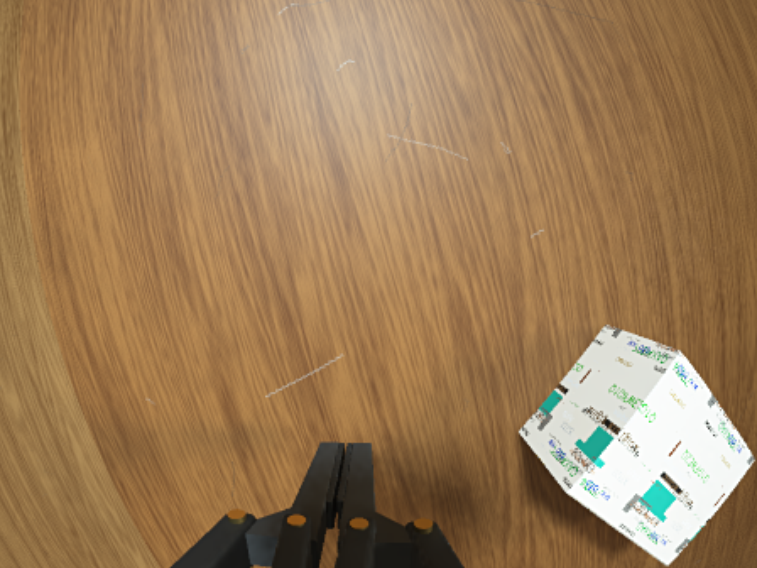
> What forward advance puts the fingertips level with the point at x=154, y=296?
[a] 1.3 centimetres [b] 2.5 centimetres
[b]
> The box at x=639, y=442, left of the hand or right of it?
[a] left [b] right
[b]
> Please tell me if, in the camera image, the end effector must shift up or down to be aimed at the point at x=154, y=296.
[a] up [b] down
[a]
> Estimate how far the point at x=183, y=404 sits to the left or right of the gripper tips.
[a] 7.6 centimetres to the right [b] 7.6 centimetres to the left
[b]
> The point at x=183, y=404: still ahead of the fingertips after they advance 6 centimetres in the direction they face?
[a] No [b] Yes
[a]
> in gripper frame, up/down to the point at x=183, y=404? Give it in cm.
0.7 centimetres up
